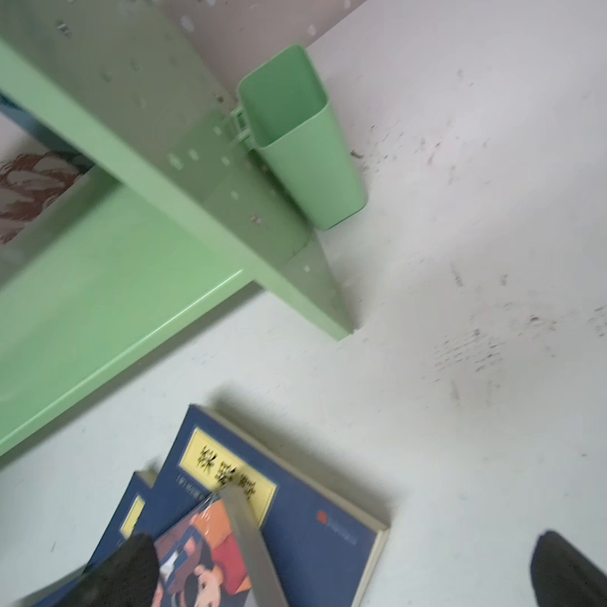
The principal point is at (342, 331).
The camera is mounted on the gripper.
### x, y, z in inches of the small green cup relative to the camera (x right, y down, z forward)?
(-2.1, -6.9, 13.0)

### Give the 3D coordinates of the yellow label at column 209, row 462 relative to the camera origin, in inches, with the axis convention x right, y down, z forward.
(-4.2, 3.7, 11.7)

